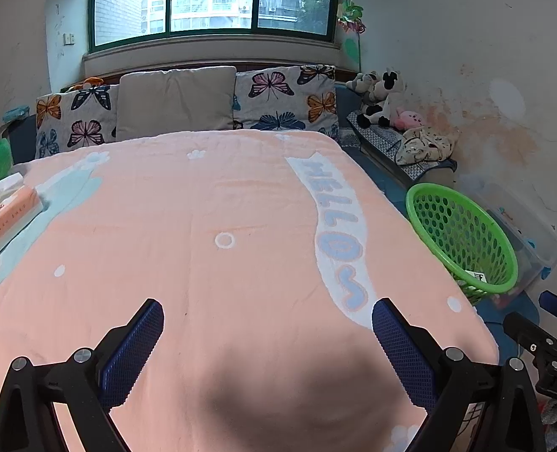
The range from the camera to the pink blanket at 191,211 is 35.3 centimeters.
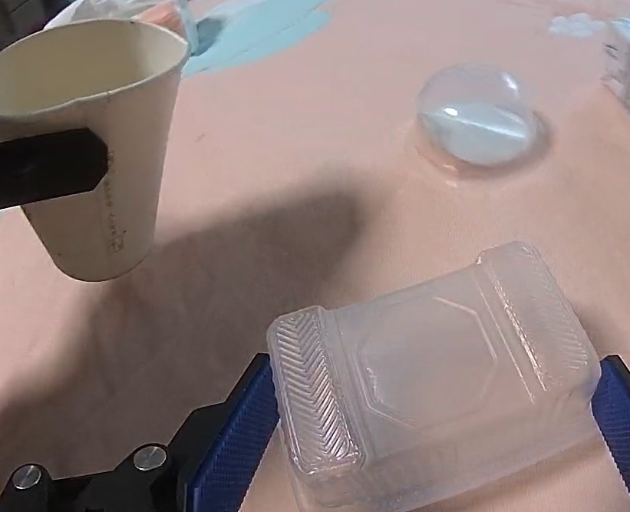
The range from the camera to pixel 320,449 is 9.6 centimeters.
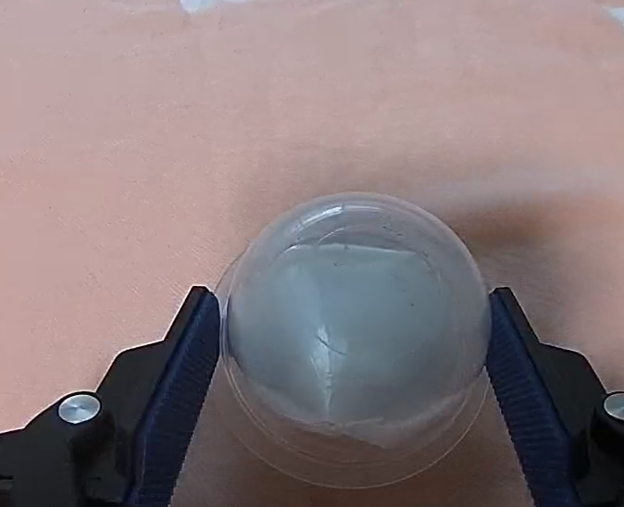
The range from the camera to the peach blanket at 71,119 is 18.2 centimeters.
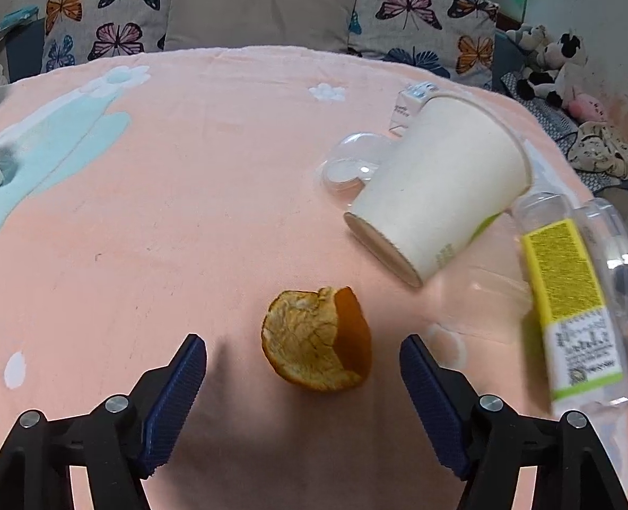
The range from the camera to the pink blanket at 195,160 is 21.7 centimeters.
